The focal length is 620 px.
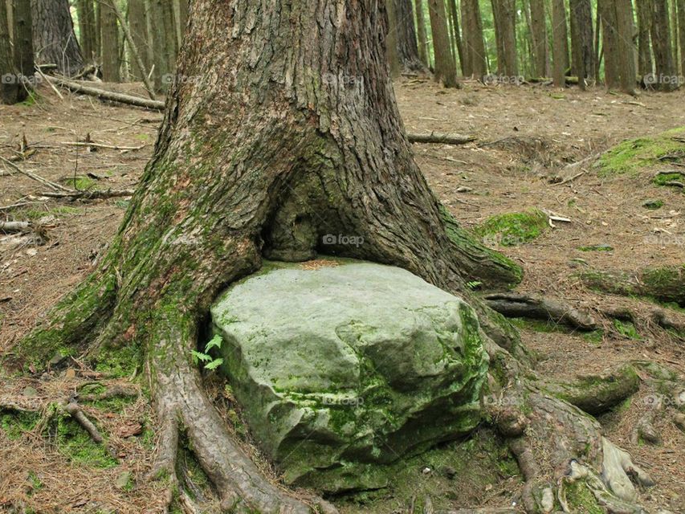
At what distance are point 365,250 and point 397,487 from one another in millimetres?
1666

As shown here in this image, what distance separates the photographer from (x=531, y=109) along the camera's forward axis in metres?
13.4

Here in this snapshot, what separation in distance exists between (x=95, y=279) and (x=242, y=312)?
112 cm

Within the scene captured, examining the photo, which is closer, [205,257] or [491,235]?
[205,257]

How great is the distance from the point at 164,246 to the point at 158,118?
7.78 meters

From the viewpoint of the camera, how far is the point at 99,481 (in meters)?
3.03

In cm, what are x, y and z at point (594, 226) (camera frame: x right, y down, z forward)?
(296, -35, 739)

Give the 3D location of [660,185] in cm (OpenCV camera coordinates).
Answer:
(422, -94, 838)

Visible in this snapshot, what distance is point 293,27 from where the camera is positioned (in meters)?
4.09

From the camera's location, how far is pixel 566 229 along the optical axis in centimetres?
729

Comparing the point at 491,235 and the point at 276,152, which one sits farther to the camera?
the point at 491,235

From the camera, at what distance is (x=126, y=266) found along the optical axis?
156 inches

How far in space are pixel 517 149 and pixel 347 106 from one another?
6720 millimetres

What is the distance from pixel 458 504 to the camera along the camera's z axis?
343cm

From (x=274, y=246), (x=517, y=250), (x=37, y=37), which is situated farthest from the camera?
(x=37, y=37)

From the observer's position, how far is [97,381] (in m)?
3.59

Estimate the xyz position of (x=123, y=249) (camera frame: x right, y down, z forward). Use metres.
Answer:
(-1.43, -0.05, 4.04)

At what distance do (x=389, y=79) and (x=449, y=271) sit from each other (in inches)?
60.1

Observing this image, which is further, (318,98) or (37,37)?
(37,37)

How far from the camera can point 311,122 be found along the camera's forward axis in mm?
4094

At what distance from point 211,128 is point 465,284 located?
7.58 ft

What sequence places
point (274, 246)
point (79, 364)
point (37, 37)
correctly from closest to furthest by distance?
point (79, 364), point (274, 246), point (37, 37)

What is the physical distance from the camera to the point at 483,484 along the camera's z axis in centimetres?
359
